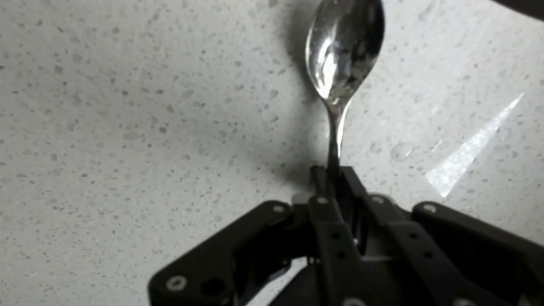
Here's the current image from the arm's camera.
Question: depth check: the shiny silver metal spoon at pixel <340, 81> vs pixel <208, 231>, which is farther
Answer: Pixel <208, 231>

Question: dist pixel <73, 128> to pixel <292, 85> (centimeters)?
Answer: 11cm

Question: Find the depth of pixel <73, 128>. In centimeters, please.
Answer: 15cm

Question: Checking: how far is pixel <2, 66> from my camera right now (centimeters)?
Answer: 14cm

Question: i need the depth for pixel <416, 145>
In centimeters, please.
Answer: 17cm

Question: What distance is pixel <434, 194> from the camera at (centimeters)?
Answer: 19cm

